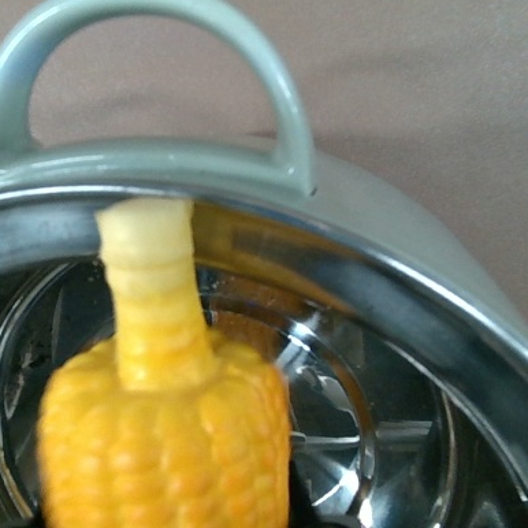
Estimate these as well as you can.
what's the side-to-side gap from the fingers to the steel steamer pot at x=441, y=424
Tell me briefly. Something like 3.3 inches to the right.
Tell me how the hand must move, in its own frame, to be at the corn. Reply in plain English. Looks like 0.0 inches to the left, 1.5 inches up and 2.1 inches back.
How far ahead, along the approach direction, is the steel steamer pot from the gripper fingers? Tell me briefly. 0.5 inches in the pointing direction.
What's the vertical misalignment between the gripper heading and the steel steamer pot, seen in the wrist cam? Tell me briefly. I'd say 0.5 inches up.
